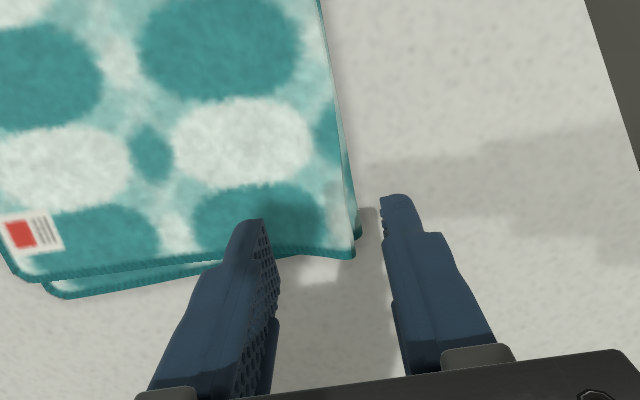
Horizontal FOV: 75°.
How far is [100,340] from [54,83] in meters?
0.15

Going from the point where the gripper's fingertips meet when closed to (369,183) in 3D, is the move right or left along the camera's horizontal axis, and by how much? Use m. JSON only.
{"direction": "right", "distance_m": 0.021}

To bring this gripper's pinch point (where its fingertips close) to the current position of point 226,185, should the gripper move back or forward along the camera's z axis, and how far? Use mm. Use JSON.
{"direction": "forward", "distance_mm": 34}

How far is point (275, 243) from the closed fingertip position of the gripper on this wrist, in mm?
50

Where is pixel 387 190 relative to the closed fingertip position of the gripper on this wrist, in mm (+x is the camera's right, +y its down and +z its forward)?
(29, -19, 47)

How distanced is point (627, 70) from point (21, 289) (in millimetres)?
672

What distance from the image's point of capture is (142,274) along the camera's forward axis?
21.0 cm

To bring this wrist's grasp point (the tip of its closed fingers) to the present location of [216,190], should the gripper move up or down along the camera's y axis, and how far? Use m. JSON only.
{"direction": "up", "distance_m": 0.019}

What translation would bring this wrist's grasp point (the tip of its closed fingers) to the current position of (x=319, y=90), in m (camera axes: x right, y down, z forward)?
(-0.003, -0.057, 0.011)

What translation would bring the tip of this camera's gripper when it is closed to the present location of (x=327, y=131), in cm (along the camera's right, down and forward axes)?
(0.0, -4.2, 1.6)

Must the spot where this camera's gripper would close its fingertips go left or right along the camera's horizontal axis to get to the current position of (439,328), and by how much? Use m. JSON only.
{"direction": "right", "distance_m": 0.021}

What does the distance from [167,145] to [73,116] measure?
40mm

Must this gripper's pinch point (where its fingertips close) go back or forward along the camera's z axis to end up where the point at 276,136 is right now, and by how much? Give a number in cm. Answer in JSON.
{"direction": "forward", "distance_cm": 2.4}

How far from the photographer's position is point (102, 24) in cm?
16.0

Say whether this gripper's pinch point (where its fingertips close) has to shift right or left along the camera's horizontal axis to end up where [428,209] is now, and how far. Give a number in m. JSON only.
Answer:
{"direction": "right", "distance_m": 0.050}

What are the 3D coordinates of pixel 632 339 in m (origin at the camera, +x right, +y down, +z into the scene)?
(0.175, 0.078, 0.235)

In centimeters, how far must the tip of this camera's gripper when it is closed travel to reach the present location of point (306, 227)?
3.7

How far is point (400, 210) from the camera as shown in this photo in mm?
131

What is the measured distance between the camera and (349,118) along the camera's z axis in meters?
0.19

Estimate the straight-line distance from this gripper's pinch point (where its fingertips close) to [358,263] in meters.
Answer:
0.07
